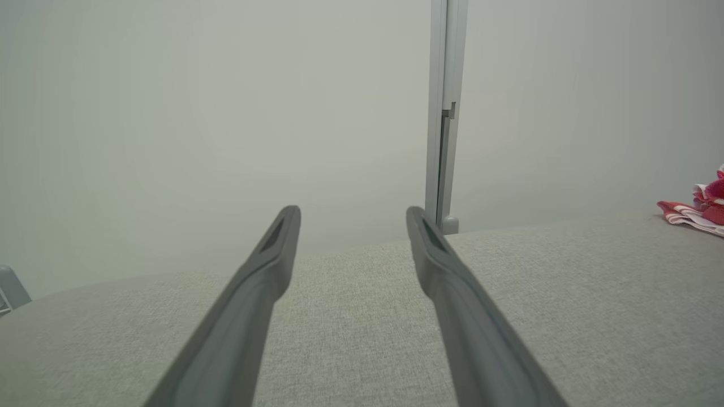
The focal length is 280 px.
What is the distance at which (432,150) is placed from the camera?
0.605 meters

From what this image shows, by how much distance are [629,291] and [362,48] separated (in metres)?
0.508

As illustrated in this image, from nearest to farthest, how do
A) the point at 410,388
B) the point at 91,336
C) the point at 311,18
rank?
the point at 410,388
the point at 91,336
the point at 311,18

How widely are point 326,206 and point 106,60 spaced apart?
1.563ft

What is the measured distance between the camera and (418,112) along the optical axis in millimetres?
567

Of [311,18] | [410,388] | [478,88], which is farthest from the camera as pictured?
[478,88]

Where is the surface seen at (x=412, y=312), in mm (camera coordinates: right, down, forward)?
(44, 99, 235)

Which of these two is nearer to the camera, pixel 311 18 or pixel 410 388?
pixel 410 388

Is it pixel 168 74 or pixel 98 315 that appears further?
pixel 168 74

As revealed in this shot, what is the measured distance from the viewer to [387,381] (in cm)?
18.1

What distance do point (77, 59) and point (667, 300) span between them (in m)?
0.855

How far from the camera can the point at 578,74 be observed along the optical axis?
1.903ft

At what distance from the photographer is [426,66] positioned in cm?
53.6

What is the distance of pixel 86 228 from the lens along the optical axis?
0.574 meters

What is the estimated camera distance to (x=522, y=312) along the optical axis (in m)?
0.224

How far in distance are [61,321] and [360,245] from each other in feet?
1.634

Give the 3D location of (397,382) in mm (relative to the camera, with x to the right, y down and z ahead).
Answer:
(24, 122, 180)

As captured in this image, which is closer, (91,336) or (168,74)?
(91,336)

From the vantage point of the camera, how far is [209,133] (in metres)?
0.532

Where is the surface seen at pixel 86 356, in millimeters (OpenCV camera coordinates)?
(-227, 132, 218)

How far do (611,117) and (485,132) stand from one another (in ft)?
1.032

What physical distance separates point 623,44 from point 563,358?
719mm

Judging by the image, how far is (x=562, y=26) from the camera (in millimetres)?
537
